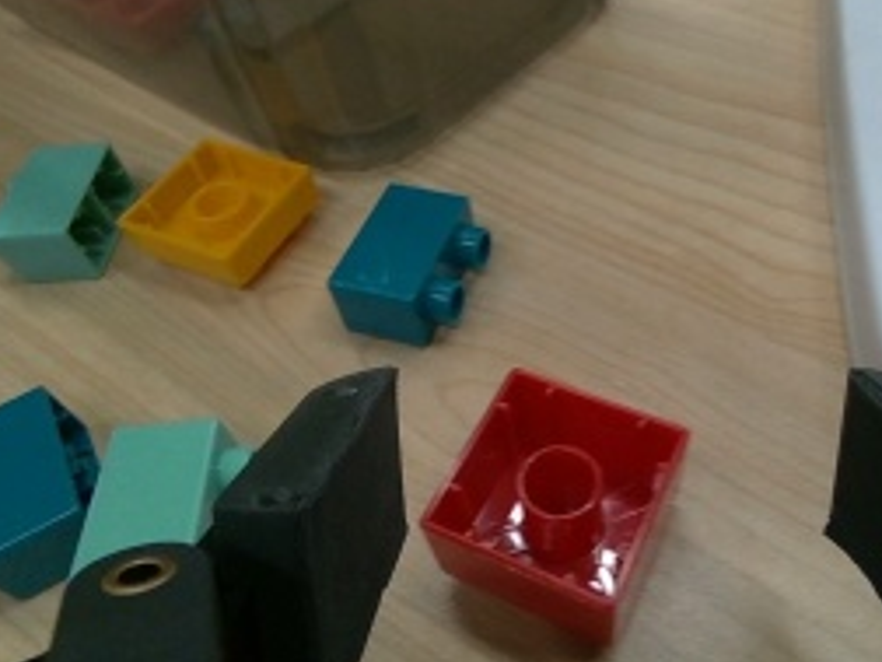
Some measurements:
[request] Is the dark teal brick seen at (400, 278) narrow enough to fit in a gripper that opens to 0.01 m?
[a] Yes
[b] No
[reply] [b]
[request] Which horizontal direction does the dark teal brick seen at (400, 278) take toward the yellow-orange brick seen at (218, 211) in this image, right or left?
[a] right
[b] left
[reply] [b]
